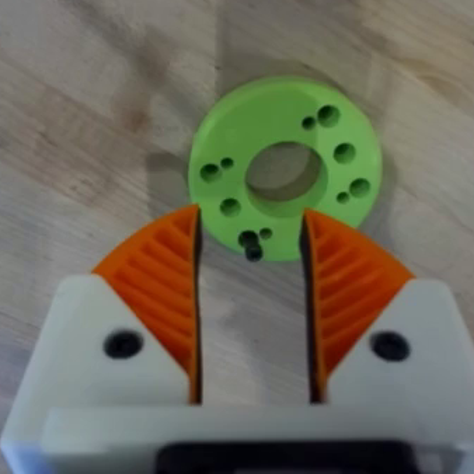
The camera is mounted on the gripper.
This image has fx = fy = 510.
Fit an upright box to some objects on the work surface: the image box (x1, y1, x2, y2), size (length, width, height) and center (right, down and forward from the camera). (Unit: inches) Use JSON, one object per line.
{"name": "green plastic ring", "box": [188, 77, 383, 261], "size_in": [3.4, 3.3, 0.8], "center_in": [0.8, -1.4, 9.5]}

